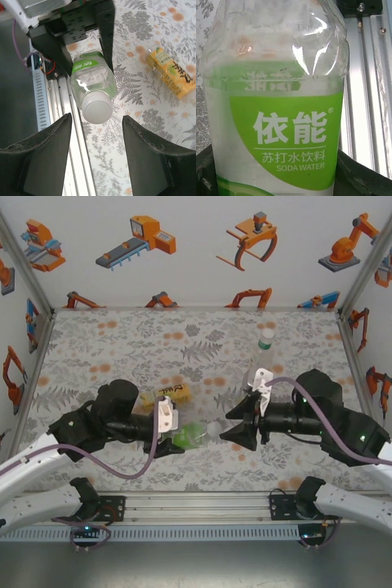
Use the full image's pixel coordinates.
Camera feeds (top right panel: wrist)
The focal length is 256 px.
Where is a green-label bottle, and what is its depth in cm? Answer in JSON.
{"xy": [275, 144], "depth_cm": 9.1}
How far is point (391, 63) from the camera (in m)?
0.386
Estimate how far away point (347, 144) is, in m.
0.361
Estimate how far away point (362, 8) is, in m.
0.403
